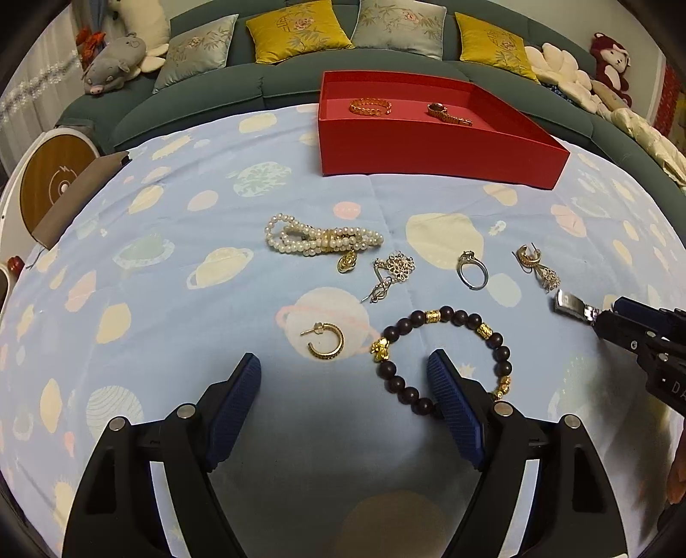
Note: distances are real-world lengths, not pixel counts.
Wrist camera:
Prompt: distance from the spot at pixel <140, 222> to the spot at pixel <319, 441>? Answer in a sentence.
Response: The distance from the spot at pixel <140, 222> to the spot at pixel <319, 441> is 23.5 cm.

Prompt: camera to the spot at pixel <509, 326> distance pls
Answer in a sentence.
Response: In this image, the depth of the spot at pixel <509, 326> is roughly 12.5 cm.

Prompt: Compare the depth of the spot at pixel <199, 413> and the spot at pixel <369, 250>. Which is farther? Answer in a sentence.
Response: Between the spot at pixel <369, 250> and the spot at pixel <199, 413>, the one that lies farther from the camera is the spot at pixel <369, 250>.

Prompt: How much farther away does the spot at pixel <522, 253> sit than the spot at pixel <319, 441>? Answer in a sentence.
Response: The difference in camera distance, the spot at pixel <522, 253> minus the spot at pixel <319, 441>, is 5.3 cm.

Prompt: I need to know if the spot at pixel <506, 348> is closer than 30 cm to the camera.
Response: Yep.

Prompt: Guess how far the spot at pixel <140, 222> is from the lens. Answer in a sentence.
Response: Looking through the camera, the spot at pixel <140, 222> is about 18.8 cm away.

